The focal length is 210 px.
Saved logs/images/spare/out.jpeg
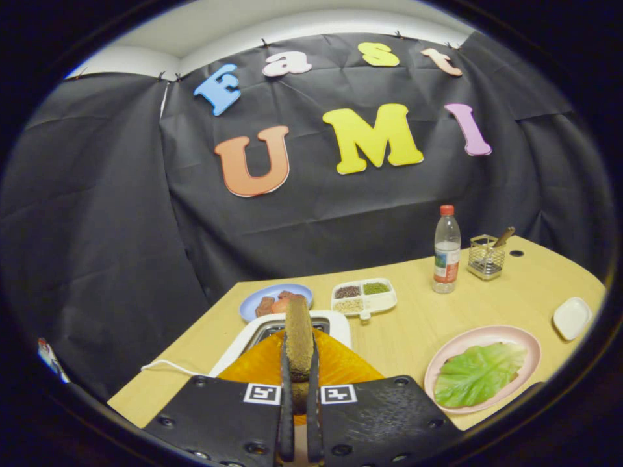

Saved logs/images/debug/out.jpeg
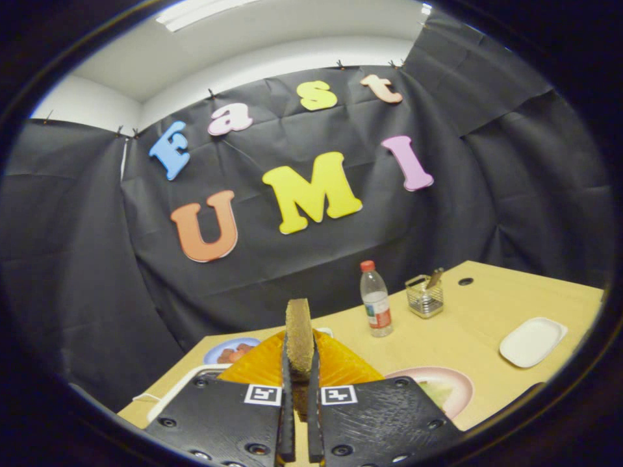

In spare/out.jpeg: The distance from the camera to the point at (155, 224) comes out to 0.653 meters.
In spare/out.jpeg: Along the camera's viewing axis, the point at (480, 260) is 0.411 meters out.
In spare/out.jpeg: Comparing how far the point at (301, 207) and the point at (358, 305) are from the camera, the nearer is the point at (358, 305).
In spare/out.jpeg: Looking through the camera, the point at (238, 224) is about 0.792 meters away.
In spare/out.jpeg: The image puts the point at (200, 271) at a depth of 0.813 meters.
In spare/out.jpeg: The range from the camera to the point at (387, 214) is 0.745 meters.
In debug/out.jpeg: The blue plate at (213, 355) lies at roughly 0.498 meters from the camera.
